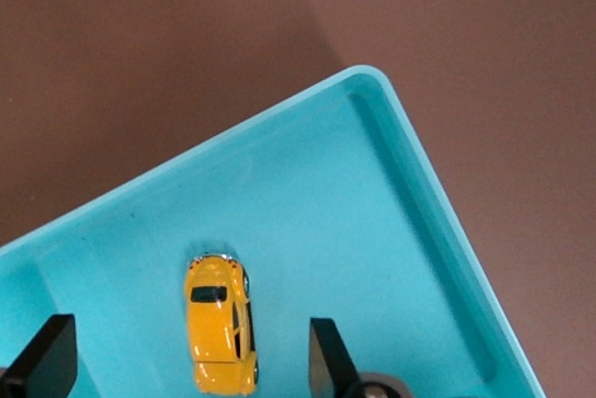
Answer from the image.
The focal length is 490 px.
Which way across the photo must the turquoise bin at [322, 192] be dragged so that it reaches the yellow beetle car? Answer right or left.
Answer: left
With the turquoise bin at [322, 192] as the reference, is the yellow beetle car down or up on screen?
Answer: down
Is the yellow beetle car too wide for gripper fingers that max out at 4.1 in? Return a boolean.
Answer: false
